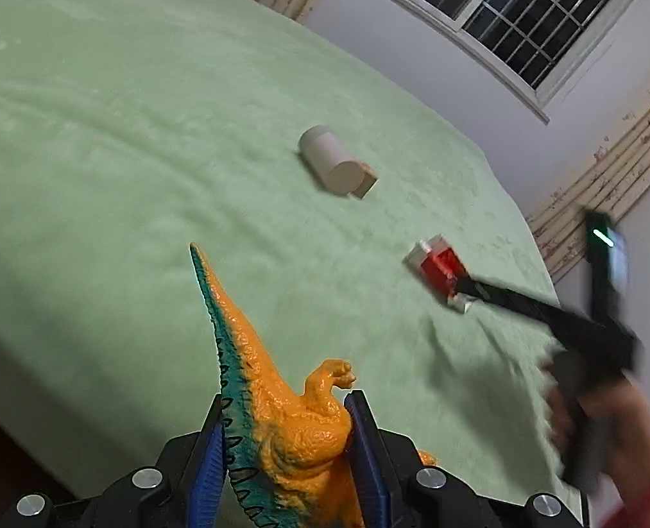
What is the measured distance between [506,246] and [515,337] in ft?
1.076

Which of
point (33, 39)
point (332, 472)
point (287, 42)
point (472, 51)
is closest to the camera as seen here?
point (332, 472)

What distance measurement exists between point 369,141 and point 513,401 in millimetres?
487

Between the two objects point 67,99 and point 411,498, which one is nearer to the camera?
point 411,498

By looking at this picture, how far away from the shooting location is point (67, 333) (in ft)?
0.586

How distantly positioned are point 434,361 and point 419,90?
223.6 centimetres

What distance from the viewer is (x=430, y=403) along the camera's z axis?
26.7cm

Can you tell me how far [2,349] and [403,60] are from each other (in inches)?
95.11

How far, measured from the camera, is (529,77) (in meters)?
2.137

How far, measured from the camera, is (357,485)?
86 millimetres

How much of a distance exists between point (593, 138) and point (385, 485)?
261.8cm

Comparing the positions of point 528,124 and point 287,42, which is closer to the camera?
point 287,42

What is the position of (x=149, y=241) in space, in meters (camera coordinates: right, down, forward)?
(-0.109, -0.016, 0.231)

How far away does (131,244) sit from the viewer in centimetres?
22.2

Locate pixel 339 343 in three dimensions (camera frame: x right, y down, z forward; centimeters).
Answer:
(1.0, 5.2, 25.8)

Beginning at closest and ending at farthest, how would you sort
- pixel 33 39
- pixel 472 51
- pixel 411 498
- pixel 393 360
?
pixel 411 498
pixel 393 360
pixel 33 39
pixel 472 51

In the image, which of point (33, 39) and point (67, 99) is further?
point (33, 39)

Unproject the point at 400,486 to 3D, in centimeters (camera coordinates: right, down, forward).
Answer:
(1.7, 4.6, 7.2)

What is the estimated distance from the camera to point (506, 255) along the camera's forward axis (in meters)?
0.669

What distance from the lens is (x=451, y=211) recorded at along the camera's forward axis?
2.127 feet

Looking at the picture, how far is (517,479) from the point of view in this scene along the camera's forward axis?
26.3cm

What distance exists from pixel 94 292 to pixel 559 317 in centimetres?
29.3

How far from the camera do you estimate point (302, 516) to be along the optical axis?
88 mm
